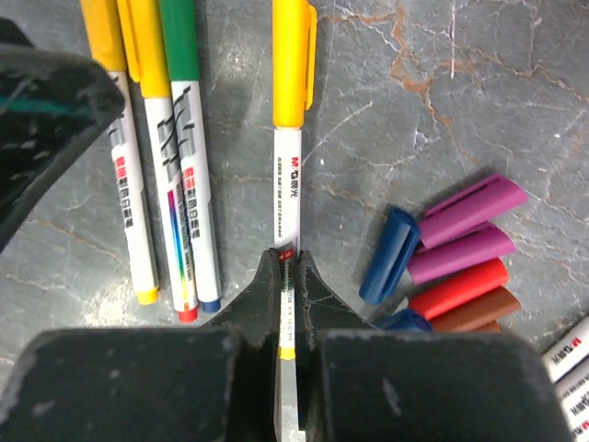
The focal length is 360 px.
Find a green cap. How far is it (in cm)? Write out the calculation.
Location: (179, 25)
Edges: (165, 41), (196, 39)
Apparent size = √((196 − 165)² + (41 − 39)²) = 31 px
Physical size ≈ 1.1 cm
Depth = focal length × physical size ÷ apparent size = 360 × 1.1 ÷ 31 = 12.8 cm
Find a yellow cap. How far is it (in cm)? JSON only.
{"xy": [293, 16], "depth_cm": 11.1}
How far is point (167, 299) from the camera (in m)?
0.17
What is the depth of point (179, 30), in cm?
12.3
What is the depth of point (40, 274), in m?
0.17
